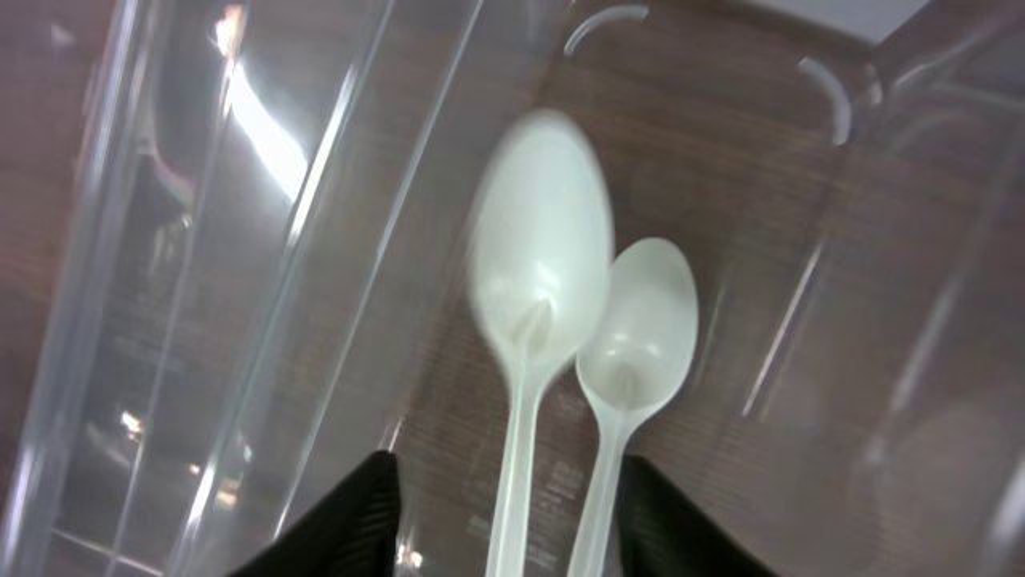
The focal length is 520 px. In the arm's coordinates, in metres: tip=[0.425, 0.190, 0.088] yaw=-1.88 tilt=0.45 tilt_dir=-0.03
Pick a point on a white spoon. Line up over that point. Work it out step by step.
White spoon: pixel (542, 234)
Spot straight below the gripper: (542, 385)
Error right in the picture ≈ 0.000 m
Error up in the picture ≈ 0.053 m
Picture right, in the arm's axes = (cos(yaw), sin(yaw)) = (cos(-1.88), sin(-1.88)) = (-0.304, -0.953)
Picture up, in the arm's axes = (-sin(yaw), cos(yaw)) = (0.953, -0.304)
Move = error right × picture right + error up × picture up = 0.000 × (-0.304, -0.953) + 0.053 × (0.953, -0.304) = (0.051, -0.016) m
New position = tip + move = (0.425, 0.190) + (0.051, -0.016) = (0.476, 0.174) m
Length of the move = √(0.051² + (-0.016)²) = 0.053 m
Lined up before the move (within 0.02 m)? 0.053 ≥ 0.02, so no
